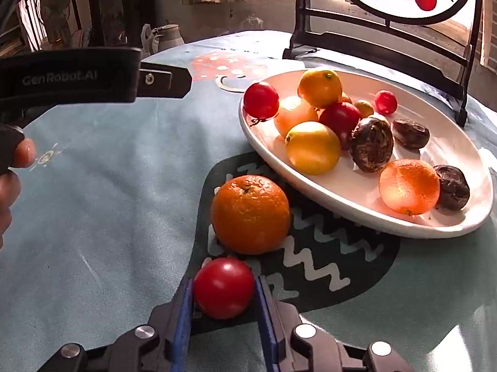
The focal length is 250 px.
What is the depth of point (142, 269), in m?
0.149
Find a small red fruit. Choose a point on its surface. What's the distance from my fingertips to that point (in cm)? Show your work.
Where the fingertips would meet: pixel (228, 289), depth: about 12.9 cm
Small red fruit: pixel (224, 288), depth: about 11.3 cm
Forward = object depth - fingertip depth = 11.3 - 12.9 = -1.6 cm
Right of the fingertips: about -0.2 cm
Down from the fingertips: about -0.5 cm
Total distance = sqrt(forward^2 + right^2 + down^2) = sqrt((-1.6)^2 + (-0.2)^2 + (-0.5)^2) = 1.7 cm
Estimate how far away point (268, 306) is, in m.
0.092
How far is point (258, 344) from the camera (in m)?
0.117
